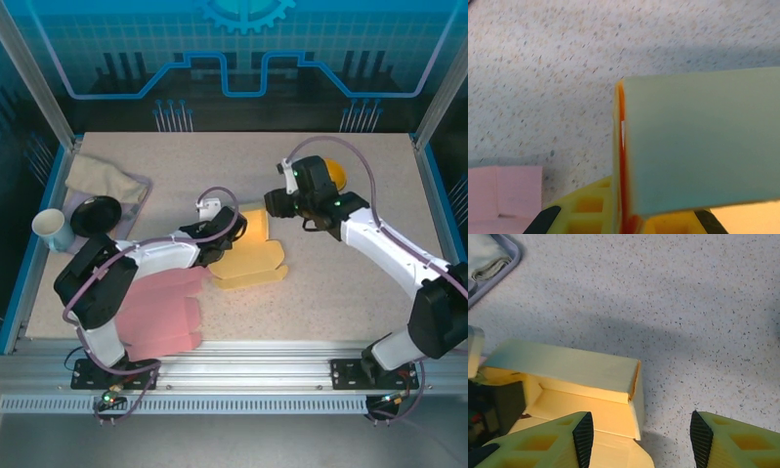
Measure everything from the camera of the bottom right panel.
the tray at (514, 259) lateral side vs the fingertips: left
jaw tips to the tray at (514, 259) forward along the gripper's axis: 0.364 meters
